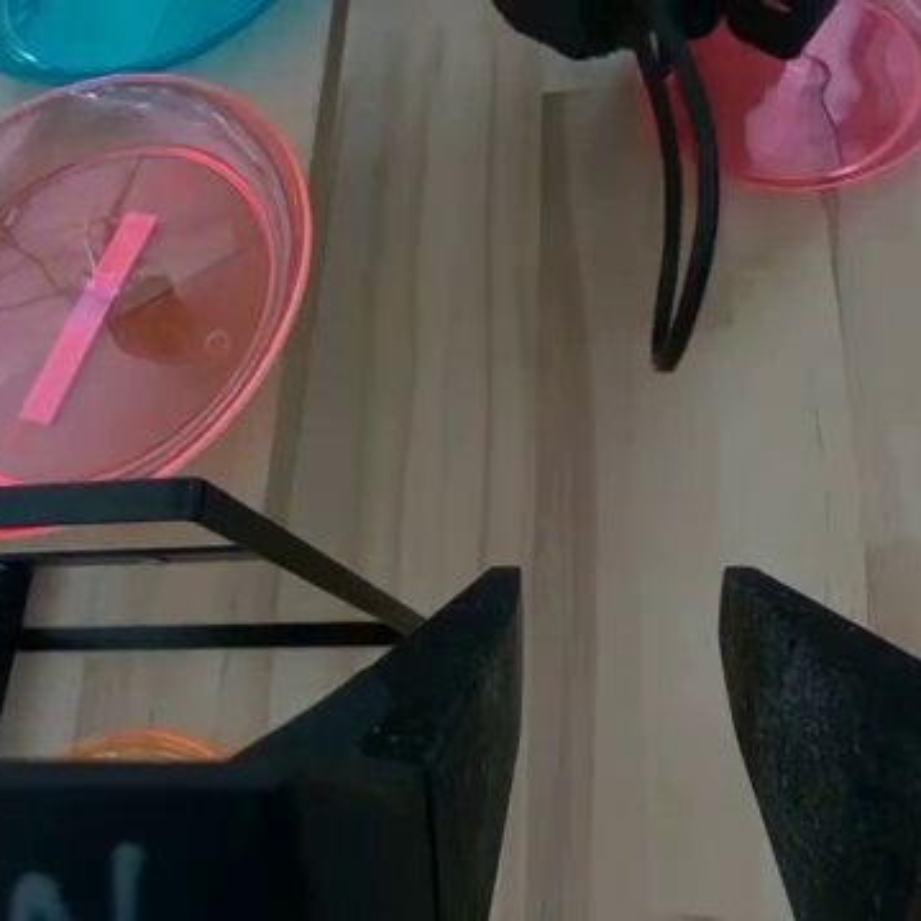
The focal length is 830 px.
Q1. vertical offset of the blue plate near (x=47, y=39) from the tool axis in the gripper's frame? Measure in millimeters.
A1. Move 99 mm up.

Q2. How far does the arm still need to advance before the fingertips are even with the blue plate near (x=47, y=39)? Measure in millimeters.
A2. Around 228 mm to go.

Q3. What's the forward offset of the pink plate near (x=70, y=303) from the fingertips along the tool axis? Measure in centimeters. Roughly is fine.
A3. The pink plate near (x=70, y=303) is 16 cm ahead.

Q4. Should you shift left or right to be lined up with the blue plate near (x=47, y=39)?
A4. Left, no doubt.

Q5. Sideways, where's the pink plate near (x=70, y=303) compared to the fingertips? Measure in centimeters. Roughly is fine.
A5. For the pink plate near (x=70, y=303): 16 cm left.

